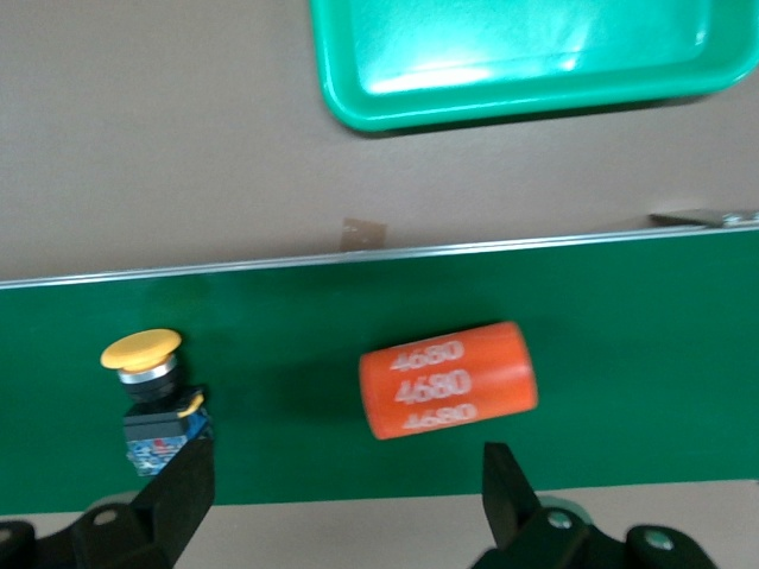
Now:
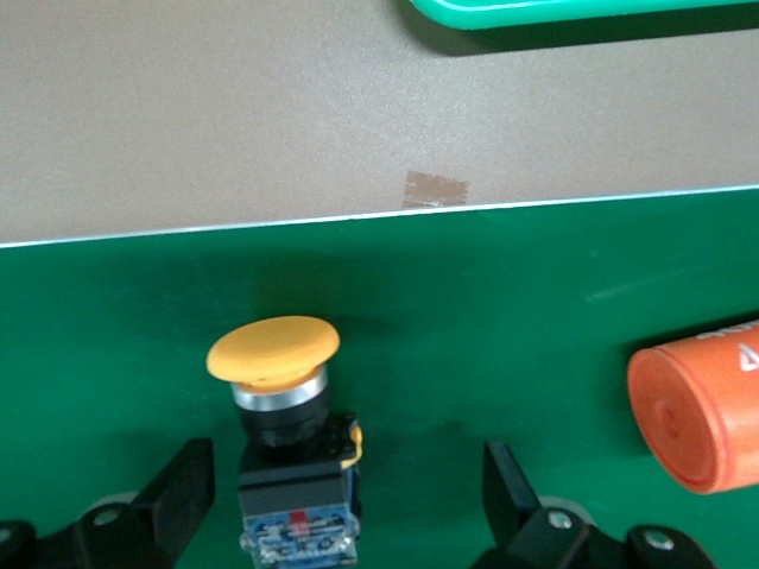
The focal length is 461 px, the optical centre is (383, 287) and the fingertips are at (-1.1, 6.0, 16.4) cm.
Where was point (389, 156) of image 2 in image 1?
[330, 207]
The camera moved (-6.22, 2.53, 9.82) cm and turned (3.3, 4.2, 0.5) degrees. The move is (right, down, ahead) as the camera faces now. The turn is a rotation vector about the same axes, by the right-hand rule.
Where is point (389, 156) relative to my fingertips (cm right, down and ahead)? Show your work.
Match in image 1: (330, 207)
Lens distortion: small
Corrected for the turn = (330, 207) rotated by (-3.3, -4.2, -0.5) degrees = (295, 234)
Parallax in x = 295 − 389 = -94 px
Pixels from centre = 295 − 383 = -88 px
Depth = (focal length × move right − pixels from centre × move ahead) / parallax = (461 × (-6.22) − (-88) × 9.82) / (-94) = (-2867.42 − (-864.16)) / (-94) = -2003.26 / (-94) = 21.3 cm
Right of the camera = (x − centre x) × depth / focal length = (389 − 383) × 21.3 / 461 = 0.3 cm
Down from the camera = (y − centre y) × depth / focal length = (156 − 287) × 21.3 / 461 = -6.1 cm
From the fingertips = (right, down, depth) − fingertips = (0.3, -6.1, 21.3) − (-1.1, 6.0, 16.4) = (1.4, -12.1, 4.9) cm
Is that point where the fingertips would close? no
